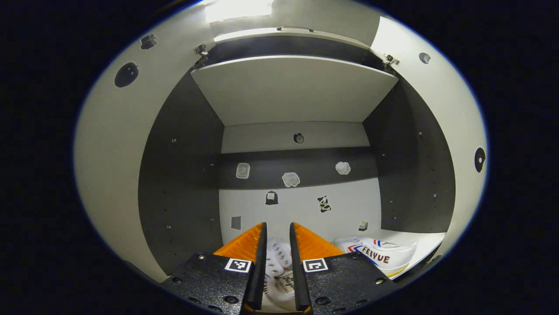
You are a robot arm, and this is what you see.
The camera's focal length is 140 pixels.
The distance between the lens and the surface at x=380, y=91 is 25 cm.
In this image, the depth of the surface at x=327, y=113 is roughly 38 cm.
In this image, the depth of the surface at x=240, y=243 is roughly 10 cm.
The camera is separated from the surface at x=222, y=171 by 38 cm.
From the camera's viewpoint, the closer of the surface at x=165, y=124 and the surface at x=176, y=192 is the surface at x=165, y=124.
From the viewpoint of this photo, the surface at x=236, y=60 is 20 cm away.
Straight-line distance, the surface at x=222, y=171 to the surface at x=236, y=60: 32 cm.
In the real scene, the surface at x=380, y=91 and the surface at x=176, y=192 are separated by 52 cm, point to point.
